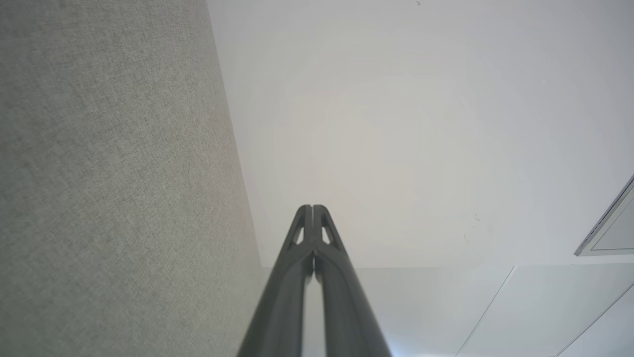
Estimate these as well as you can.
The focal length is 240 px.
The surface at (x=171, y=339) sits 21.3 centimeters from the camera.
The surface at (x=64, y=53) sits 12.5 centimeters from the camera.
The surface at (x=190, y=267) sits 24.5 centimeters from the camera.
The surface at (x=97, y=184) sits 14.5 centimeters from the camera.
